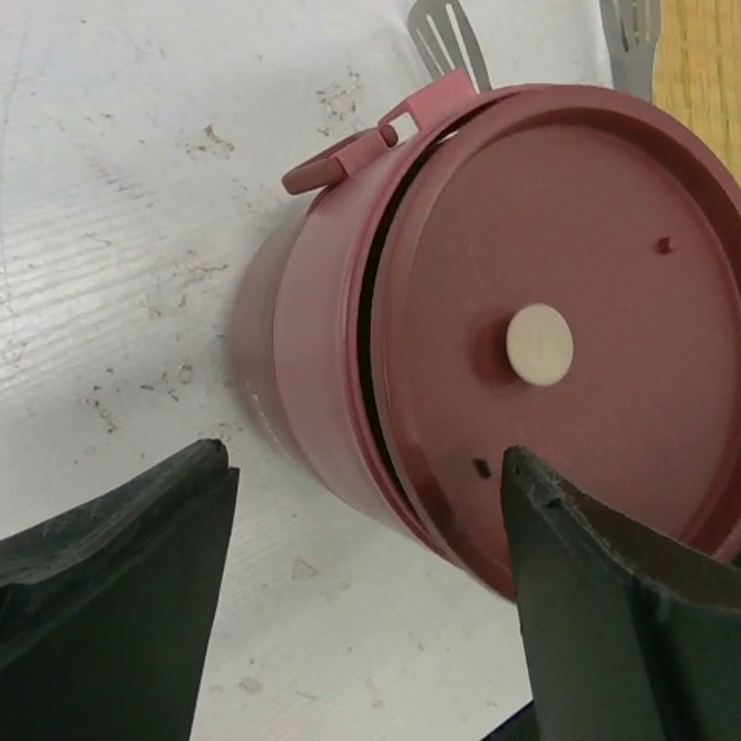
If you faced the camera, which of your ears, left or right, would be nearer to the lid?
left

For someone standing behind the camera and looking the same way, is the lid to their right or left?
right

